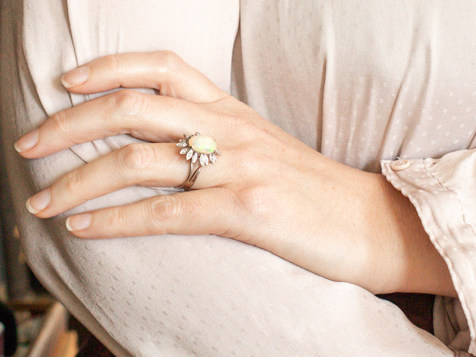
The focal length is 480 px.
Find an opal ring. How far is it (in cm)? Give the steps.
Location: (197, 155)
Endpoints: (187, 189), (202, 135)
Apparent span = √((202 - 187)² + (189 - 135)²) = 56 px
Physical span ≈ 2.2 cm
Distance from the camera = focal length × physical span / apparent span = 480 × 2.2 / 56 = 18.9 cm
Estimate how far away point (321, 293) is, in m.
0.19
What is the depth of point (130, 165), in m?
0.18
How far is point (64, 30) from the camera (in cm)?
19.2
